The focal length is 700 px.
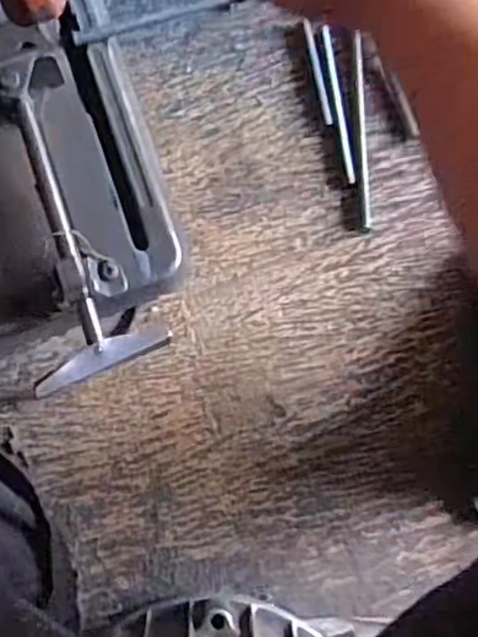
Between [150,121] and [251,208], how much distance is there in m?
0.136

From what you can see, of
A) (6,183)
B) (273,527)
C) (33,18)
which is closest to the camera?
(33,18)

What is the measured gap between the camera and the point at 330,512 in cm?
69.0

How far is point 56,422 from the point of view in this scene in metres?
0.674

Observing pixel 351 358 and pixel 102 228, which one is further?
pixel 351 358

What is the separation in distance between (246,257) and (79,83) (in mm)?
230

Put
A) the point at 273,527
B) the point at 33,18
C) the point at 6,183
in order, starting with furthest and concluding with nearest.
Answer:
1. the point at 273,527
2. the point at 6,183
3. the point at 33,18

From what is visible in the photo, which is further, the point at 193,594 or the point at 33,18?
the point at 193,594

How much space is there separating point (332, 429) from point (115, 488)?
214 mm

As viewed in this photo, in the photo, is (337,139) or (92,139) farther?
(337,139)

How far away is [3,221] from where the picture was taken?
613mm

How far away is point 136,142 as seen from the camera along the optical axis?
2.055 feet

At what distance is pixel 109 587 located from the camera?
2.211 ft

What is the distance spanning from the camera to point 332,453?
2.270 feet

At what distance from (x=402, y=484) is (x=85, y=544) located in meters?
0.304

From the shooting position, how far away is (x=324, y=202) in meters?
0.699

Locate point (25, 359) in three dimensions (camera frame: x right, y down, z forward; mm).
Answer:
(-207, 40, 677)

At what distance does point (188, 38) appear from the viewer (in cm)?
70.2

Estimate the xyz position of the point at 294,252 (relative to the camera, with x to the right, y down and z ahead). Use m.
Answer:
(0.055, -0.065, 0.697)

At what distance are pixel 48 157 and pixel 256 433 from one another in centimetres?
32.3

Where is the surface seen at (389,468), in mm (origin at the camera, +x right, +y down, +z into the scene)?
(141, 141, 694)

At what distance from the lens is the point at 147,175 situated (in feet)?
2.053

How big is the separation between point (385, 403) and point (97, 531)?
29.8 cm
